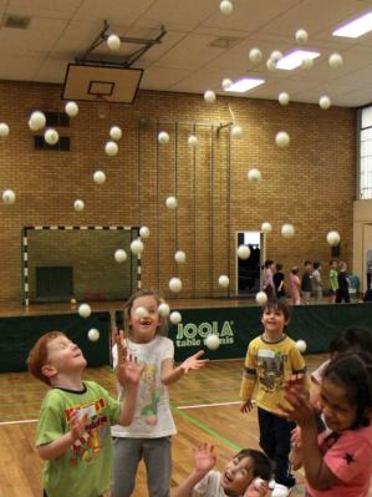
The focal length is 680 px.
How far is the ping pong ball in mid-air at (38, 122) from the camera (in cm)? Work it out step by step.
Endpoints: (36, 110), (36, 132)
Real size ≈ 10.1 cm
Apparent size = 132 − 110 = 22 px
Distance from the camera = focal length × real size / apparent size = 680 × 10.1 / 22 = 312.2 cm
